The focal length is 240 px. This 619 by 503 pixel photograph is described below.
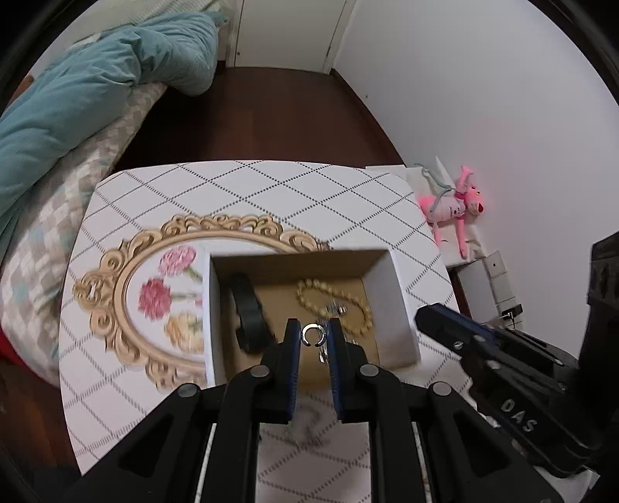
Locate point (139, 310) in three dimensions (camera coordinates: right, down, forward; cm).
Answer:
(-19.1, 5.3, 20.9)

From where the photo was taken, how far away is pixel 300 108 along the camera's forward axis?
4.103 ft

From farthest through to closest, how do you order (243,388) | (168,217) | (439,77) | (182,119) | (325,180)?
(182,119)
(439,77)
(325,180)
(168,217)
(243,388)

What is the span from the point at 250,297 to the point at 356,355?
129 millimetres

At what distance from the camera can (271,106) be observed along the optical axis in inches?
46.95

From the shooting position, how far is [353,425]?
0.212 meters

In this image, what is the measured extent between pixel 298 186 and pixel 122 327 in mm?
300

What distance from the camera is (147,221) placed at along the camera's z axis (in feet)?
0.836

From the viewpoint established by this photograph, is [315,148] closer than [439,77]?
No

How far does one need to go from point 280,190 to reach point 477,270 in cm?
78.3

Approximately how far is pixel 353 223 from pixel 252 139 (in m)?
0.943

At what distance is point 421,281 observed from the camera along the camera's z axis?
31.6cm

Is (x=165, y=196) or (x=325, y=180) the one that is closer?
(x=165, y=196)

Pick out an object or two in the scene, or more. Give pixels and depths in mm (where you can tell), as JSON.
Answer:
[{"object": "silver chain bracelet", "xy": [306, 422]}, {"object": "open white cardboard box", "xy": [402, 310], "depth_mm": 212}, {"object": "white table", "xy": [271, 194], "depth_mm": 318}, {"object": "small silver open ring", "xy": [312, 334]}, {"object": "black band", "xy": [248, 313]}, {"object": "beige bead bracelet", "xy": [333, 306]}]

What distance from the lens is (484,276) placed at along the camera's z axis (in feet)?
2.274

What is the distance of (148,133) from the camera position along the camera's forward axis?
892mm

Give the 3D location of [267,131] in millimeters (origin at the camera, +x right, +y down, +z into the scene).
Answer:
(-227, -672, 1070)

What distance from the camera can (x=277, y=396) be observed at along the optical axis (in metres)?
0.071
